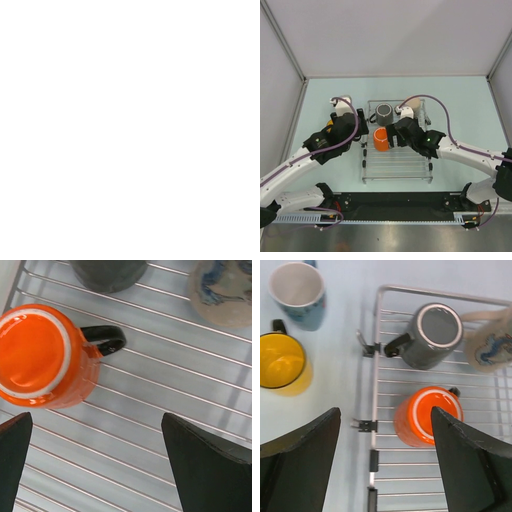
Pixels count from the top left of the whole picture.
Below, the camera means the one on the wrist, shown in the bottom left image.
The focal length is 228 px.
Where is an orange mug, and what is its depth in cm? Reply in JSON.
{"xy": [37, 358], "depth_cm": 17.4}
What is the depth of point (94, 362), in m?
0.221
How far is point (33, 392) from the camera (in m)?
0.169
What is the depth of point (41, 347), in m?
0.174
